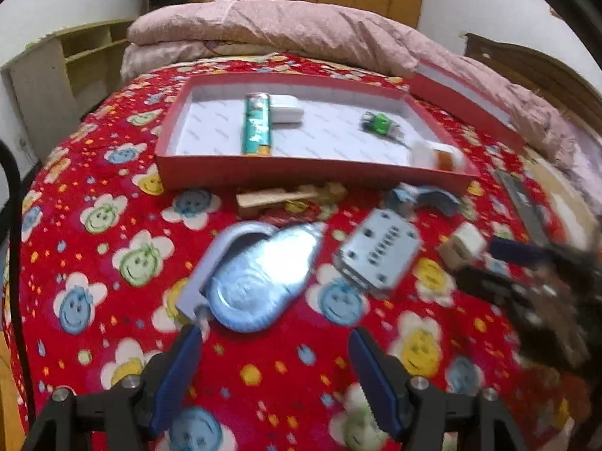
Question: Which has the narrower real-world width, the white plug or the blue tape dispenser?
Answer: The white plug

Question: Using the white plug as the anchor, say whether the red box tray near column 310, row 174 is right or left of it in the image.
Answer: Left

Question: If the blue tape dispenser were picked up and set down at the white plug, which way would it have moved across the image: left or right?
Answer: Right

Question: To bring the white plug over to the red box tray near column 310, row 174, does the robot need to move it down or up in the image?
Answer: Up

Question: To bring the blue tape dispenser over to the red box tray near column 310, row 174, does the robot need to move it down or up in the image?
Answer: Up

